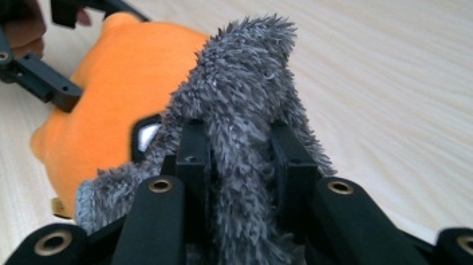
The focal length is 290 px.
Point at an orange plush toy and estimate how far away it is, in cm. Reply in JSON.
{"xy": [138, 62], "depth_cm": 15.0}
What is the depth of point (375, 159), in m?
0.21
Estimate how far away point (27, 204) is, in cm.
20.5
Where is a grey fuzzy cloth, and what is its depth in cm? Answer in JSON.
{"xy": [237, 94], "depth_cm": 8.8}
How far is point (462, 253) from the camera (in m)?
0.05
